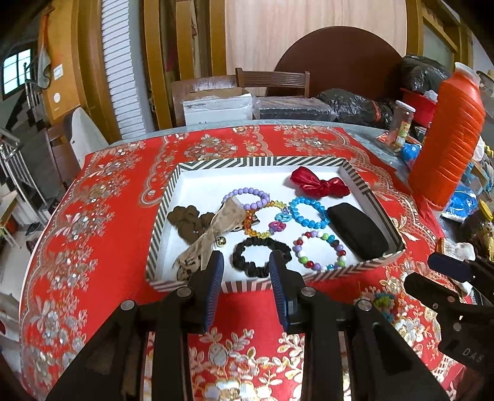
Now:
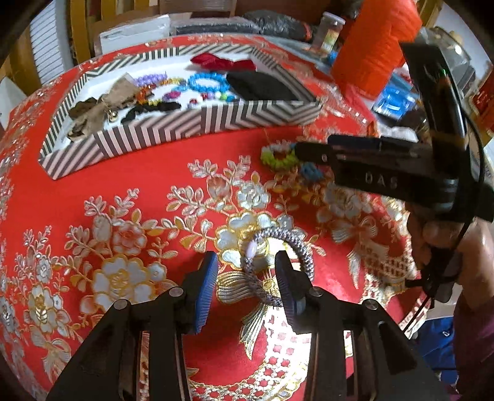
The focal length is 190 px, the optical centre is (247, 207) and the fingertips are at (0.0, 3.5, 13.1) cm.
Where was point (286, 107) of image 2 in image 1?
[379, 260]
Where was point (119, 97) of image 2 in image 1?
[228, 222]
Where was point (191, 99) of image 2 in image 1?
[298, 239]
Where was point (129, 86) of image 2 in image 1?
[236, 211]
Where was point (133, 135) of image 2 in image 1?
[252, 287]
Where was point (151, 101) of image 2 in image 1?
[259, 233]
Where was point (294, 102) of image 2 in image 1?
[385, 254]
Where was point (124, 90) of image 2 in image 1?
[232, 215]
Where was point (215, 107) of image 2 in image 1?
[327, 271]
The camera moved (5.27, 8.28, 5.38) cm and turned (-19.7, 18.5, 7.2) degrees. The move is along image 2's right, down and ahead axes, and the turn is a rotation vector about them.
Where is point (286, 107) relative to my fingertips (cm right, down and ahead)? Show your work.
In image 1: (379, 260)
Lens distortion: too large to triangulate
Depth ≈ 18.1 cm
Right of the camera ≈ 4.1 cm
Down from the camera ≈ -10.7 cm
Offset = (right, down, depth) − fingertips = (4.1, -10.7, 18.1) − (0.0, 3.5, 13.1) = (4.1, -14.2, 5.0) cm
Between the fingers? no
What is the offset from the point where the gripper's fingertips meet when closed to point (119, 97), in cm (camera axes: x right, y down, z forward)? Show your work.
In image 1: (228, 222)
Lens distortion: too large to triangulate
Depth ≈ 16.0 cm
Right of the camera ≈ -15.2 cm
Down from the camera ≈ -13.2 cm
Offset = (right, down, depth) − fingertips = (-15.2, -13.2, 16.0) − (0.0, 3.5, 13.1) = (-15.2, -16.7, 2.9) cm
Between the fingers? no
